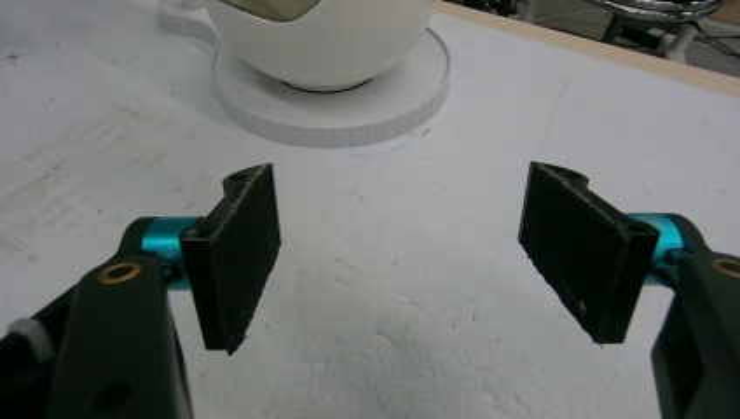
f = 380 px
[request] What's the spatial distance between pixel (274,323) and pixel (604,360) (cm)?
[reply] 13.2 centimetres.
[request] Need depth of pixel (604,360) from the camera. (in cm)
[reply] 14.8 centimetres.
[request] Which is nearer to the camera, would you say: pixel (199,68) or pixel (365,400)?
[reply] Pixel (365,400).
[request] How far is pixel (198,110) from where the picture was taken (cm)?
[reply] 24.4 centimetres.
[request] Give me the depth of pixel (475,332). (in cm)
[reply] 15.4 centimetres.
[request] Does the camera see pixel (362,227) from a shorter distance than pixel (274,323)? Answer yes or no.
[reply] No.
